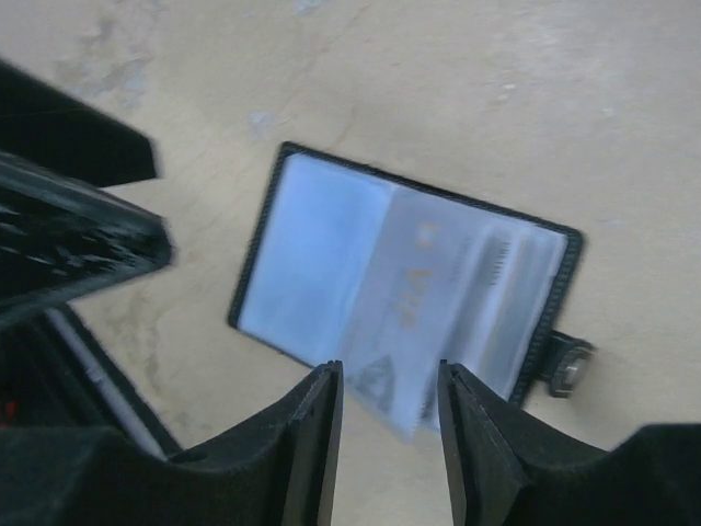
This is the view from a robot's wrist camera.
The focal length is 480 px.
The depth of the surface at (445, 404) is 13.3 cm.
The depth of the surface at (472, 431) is 8.7 cm.
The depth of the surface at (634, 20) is 18.0 cm.
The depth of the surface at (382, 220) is 21.8 cm.
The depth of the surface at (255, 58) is 27.5 cm.
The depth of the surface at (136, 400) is 31.1 cm.
